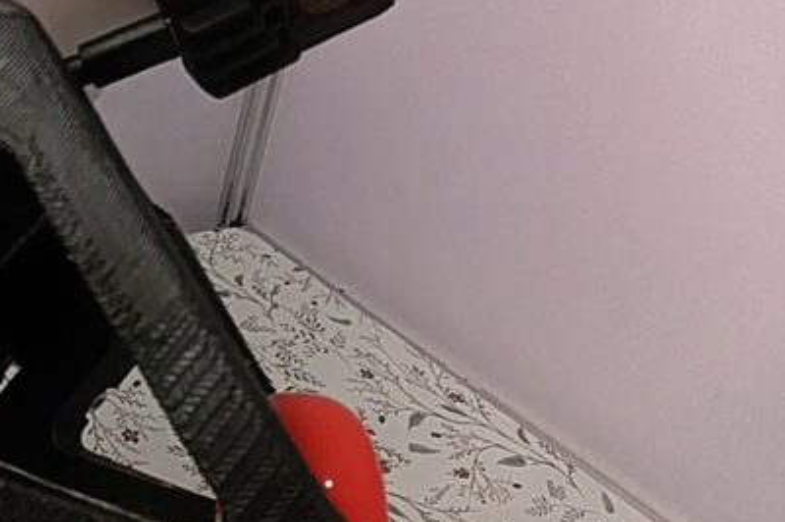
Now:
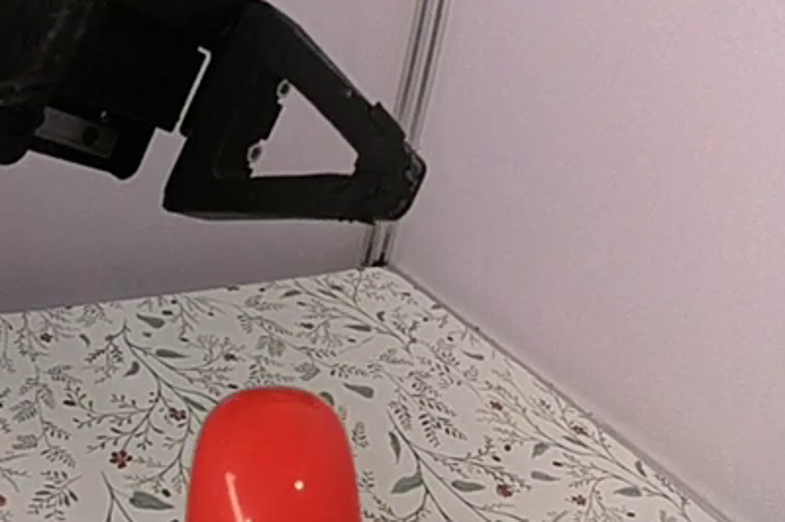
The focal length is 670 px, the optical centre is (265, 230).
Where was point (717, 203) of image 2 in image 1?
[600, 162]
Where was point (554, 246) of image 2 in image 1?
[423, 205]
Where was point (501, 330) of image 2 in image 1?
[367, 293]
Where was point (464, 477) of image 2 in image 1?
hidden
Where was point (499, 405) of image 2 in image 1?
[370, 373]
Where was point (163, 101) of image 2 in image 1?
moved
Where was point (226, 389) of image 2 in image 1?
hidden
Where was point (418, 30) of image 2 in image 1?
out of view
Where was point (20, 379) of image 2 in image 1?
out of view
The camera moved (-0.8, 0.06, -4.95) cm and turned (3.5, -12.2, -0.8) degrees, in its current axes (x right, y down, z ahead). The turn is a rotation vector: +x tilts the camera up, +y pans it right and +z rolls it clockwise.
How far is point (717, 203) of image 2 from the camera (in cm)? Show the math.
Match in image 1: (600, 162)
Lens distortion: too large to triangulate
Depth ≈ 52.8 cm
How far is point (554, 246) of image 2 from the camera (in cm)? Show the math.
Match in image 1: (423, 205)
Lens distortion: too large to triangulate
Depth ≈ 69.9 cm
